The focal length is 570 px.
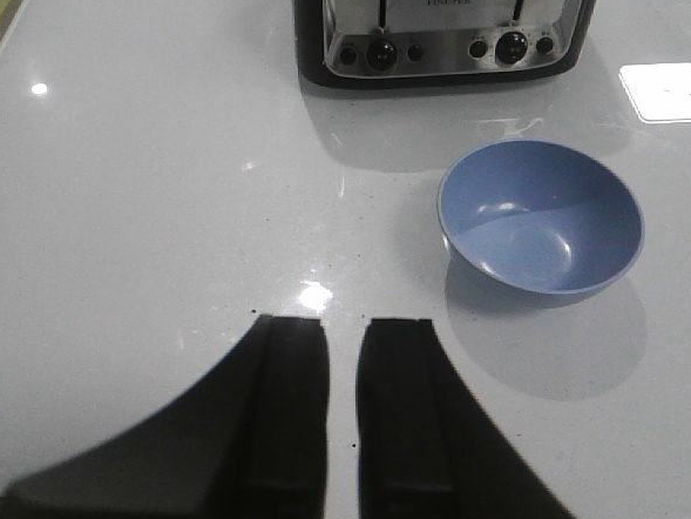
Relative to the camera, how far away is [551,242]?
0.435m

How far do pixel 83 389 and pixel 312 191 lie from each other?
0.720 feet

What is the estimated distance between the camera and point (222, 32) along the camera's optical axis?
60.7 cm

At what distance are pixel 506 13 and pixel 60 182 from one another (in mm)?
404

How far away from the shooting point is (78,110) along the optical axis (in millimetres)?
540

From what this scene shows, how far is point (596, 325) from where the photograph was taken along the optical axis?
15.73 inches

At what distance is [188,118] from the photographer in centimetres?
53.0

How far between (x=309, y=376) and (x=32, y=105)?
564 mm

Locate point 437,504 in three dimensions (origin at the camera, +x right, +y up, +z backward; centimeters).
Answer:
(1.1, -2.9, -7.0)

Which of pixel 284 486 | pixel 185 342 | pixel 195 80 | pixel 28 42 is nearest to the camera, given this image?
pixel 284 486

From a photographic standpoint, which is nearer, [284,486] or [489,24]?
[284,486]

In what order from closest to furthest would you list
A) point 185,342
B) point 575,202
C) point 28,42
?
point 185,342 < point 575,202 < point 28,42

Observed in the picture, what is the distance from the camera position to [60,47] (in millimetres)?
598

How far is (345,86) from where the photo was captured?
526mm

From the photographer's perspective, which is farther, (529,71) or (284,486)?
(529,71)

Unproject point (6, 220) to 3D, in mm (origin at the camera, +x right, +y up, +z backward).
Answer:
(-272, 32, -465)

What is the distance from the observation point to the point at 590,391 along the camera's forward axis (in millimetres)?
373

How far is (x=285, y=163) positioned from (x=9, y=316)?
0.775ft

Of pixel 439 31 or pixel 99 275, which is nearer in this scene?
pixel 99 275

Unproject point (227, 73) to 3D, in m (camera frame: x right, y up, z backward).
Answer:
(-0.118, 0.186, -0.566)

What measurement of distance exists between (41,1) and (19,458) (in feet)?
1.730

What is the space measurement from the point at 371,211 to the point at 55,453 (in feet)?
0.886

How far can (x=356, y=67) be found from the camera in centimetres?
50.7
